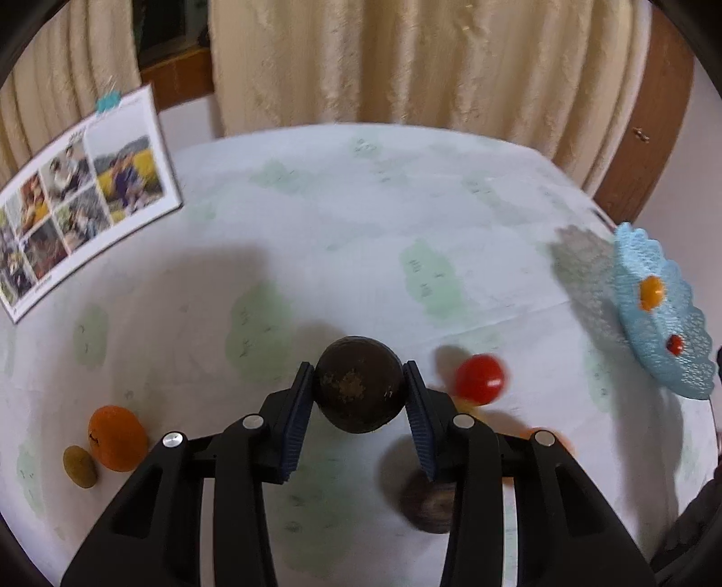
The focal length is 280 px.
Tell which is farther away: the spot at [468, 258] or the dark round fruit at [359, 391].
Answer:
The spot at [468, 258].
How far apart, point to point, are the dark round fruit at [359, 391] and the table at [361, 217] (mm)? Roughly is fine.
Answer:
Roughly 162 millimetres.
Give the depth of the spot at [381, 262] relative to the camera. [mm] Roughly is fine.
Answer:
Roughly 198 millimetres.
